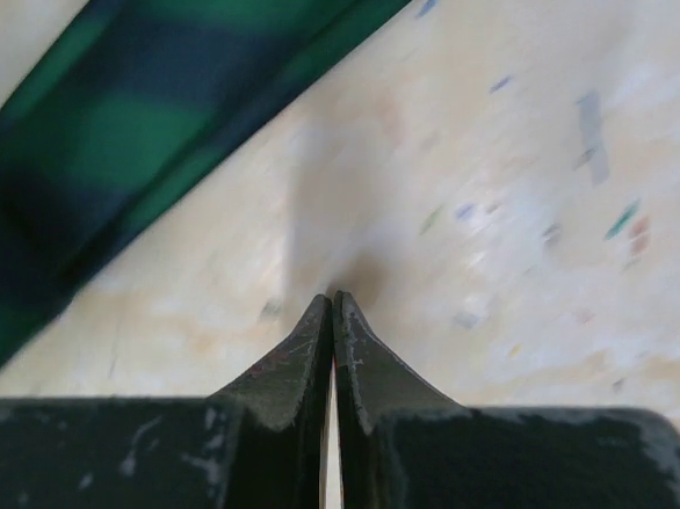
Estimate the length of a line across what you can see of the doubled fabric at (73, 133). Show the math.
True span ≈ 5.0 cm
Edge pixels: (25, 80), (152, 220)
Apparent span = sqrt((152 - 25)^2 + (220 - 80)^2) = 189 px
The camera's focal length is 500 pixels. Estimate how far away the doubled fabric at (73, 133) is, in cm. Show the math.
Distance = focal length * true span / apparent span = 500 * 5.0 / 189 = 13.2 cm
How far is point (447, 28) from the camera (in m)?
0.127
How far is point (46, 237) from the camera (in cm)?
14.0
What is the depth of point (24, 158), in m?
0.135
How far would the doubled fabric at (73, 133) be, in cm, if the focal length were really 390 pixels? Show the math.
Distance = focal length * true span / apparent span = 390 * 5.0 / 189 = 10.3 cm
